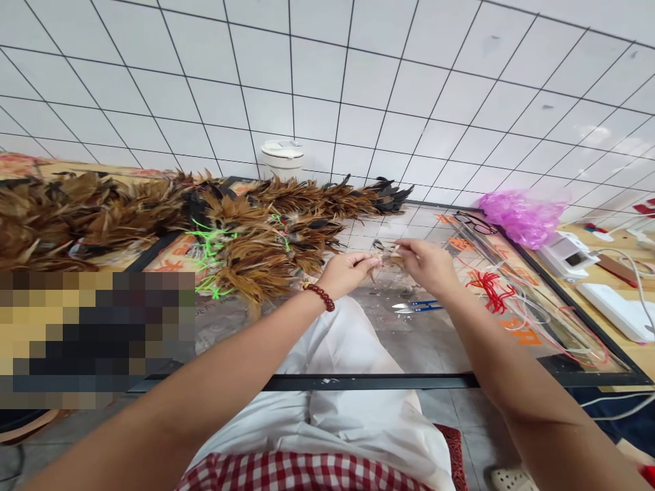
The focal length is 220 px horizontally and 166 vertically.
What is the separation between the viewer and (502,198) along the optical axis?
59.7cm

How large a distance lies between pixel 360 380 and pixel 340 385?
2.6 centimetres

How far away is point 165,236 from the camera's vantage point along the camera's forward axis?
17.40 inches

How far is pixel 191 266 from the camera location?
15.57 inches

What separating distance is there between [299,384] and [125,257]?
0.39 m

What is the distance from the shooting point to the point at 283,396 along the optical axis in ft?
1.25

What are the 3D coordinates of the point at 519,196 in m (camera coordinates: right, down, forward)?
(0.590, -0.199, 0.584)

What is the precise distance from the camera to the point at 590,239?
63.7 cm

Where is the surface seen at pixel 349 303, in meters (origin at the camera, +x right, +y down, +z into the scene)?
(0.052, 0.171, 0.477)

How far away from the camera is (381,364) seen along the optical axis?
1.210 feet

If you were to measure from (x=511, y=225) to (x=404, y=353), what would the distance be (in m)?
0.94

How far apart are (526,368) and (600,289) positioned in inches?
16.57

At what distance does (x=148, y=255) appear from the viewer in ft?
1.33

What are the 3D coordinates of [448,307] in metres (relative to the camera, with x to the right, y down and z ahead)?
(0.170, 0.115, 0.277)

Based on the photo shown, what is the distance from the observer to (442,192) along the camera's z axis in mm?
705

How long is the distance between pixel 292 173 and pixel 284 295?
365 mm

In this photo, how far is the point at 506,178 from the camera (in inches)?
22.03
